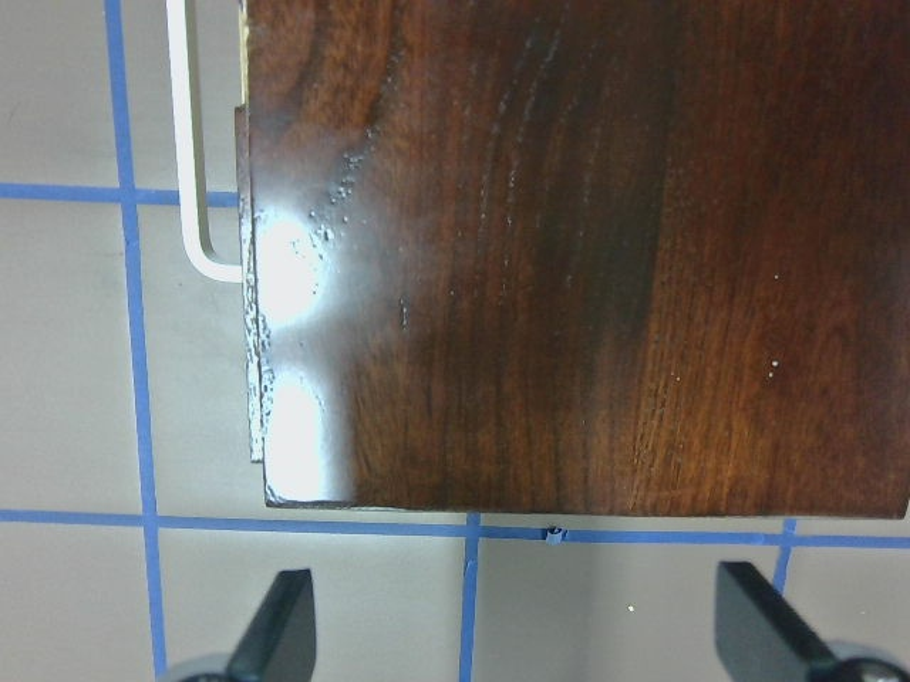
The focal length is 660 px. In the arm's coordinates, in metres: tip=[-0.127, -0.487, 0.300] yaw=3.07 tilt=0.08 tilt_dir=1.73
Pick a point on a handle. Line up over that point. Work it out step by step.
Handle: pixel (188, 138)
Where the gripper would land: (487, 443)
Offset right in the image ~ -0.119 m
Offset up in the image ~ 0.121 m
Image right, in the arm's axes = (cos(yaw), sin(yaw)) = (cos(3.07), sin(3.07)) = (-0.997, 0.072)
Image up, in the arm's axes = (-sin(yaw), cos(yaw)) = (-0.072, -0.997)
Move = offset right * image right + offset up * image up = -0.119 * (-0.997, 0.072) + 0.121 * (-0.072, -0.997) = (0.110, -0.129) m
Target = tip + move = (-0.127, -0.487) + (0.110, -0.129) = (-0.017, -0.616) m
Length of the move = sqrt(0.110**2 + (-0.129)**2) = 0.170 m
Lined up before moving (within 0.02 m)? 0.170 >= 0.02, so no
